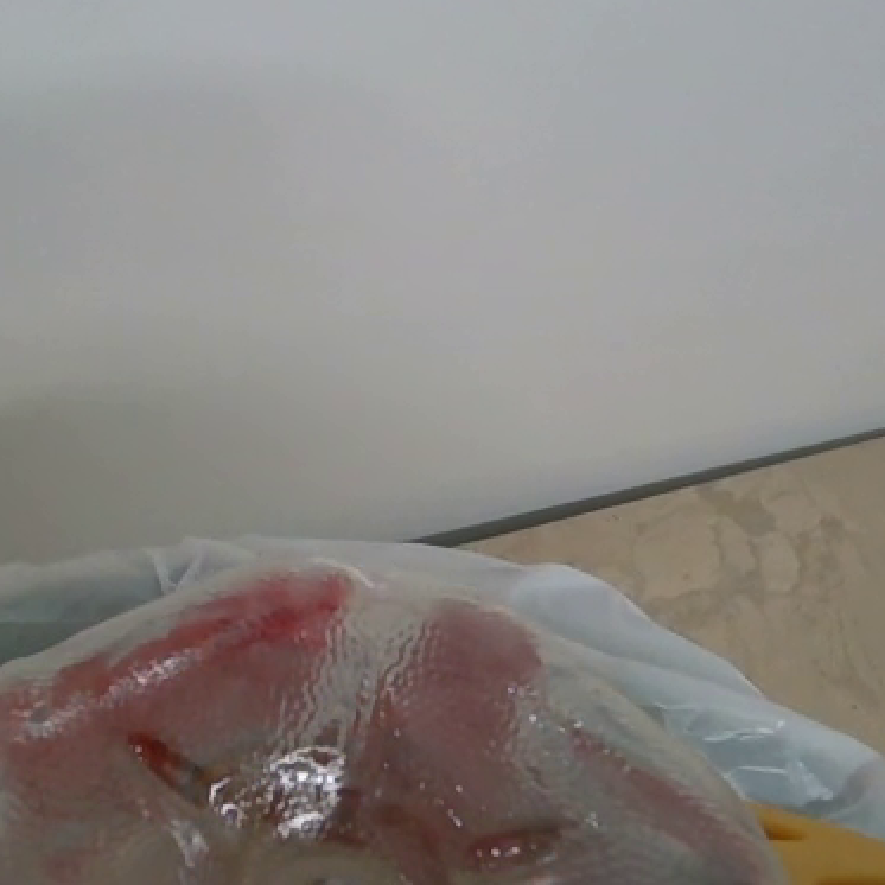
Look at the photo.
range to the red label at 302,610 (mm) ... 73
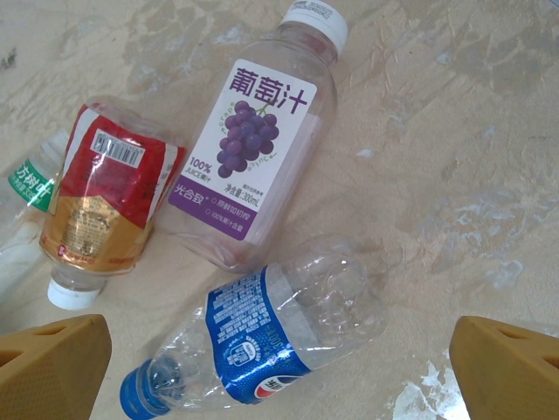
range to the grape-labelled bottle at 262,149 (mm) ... 187
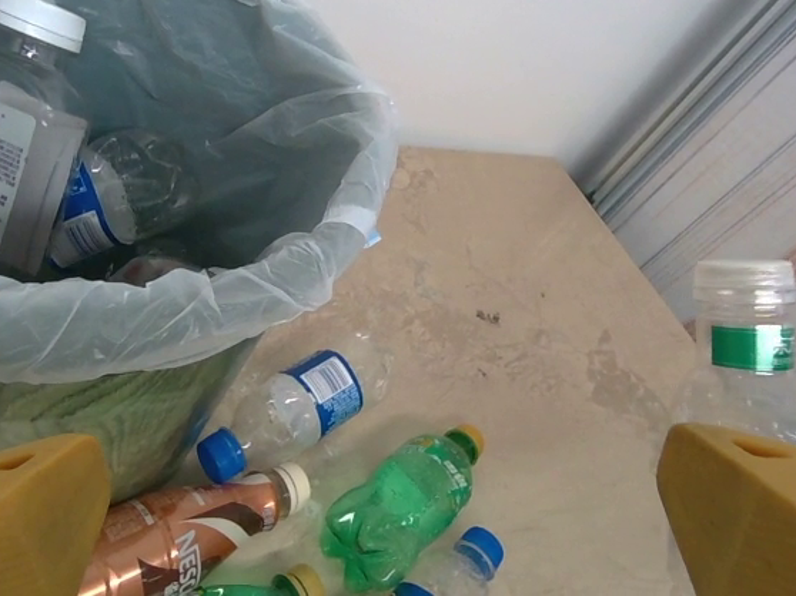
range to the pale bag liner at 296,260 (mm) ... 176
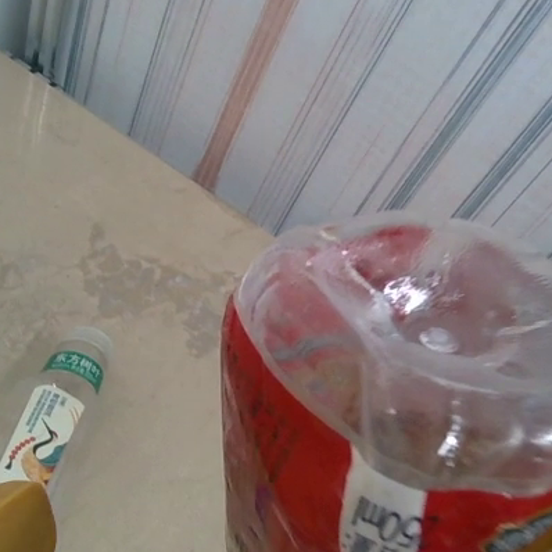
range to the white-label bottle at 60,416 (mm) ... 324
